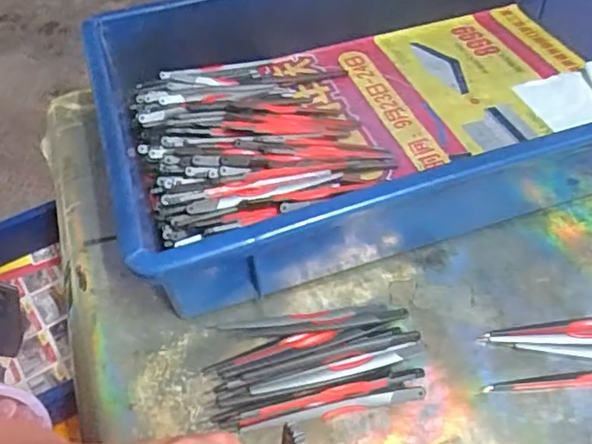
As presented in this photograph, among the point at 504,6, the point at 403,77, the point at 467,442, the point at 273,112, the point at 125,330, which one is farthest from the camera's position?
the point at 504,6

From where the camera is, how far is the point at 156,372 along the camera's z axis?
335 mm

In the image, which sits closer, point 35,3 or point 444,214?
point 444,214

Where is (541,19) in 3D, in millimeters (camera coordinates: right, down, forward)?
(249, -204, 582)

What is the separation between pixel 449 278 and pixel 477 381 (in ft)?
0.239

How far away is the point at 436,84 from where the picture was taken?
19.83 inches

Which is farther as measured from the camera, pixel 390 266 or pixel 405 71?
pixel 405 71

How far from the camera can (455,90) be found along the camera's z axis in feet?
1.626

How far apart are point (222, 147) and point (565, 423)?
276mm

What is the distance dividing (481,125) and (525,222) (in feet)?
0.335

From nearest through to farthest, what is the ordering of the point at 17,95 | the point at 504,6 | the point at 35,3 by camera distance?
the point at 504,6 → the point at 17,95 → the point at 35,3

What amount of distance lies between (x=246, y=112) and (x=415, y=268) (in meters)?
0.174

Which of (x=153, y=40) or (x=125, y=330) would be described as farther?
(x=153, y=40)

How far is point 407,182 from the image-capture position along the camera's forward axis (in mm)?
320

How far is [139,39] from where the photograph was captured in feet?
1.690

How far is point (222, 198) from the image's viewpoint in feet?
1.194

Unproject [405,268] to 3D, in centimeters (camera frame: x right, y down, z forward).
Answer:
(7.2, 3.1, 37.2)

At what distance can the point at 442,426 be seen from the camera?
0.298 meters

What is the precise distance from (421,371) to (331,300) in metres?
0.076

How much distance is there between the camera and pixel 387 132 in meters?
0.462

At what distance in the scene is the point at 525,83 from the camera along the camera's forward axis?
0.491 meters

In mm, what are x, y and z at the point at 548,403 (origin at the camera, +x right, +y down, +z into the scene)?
(138, 99, 301)

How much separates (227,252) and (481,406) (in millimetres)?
162
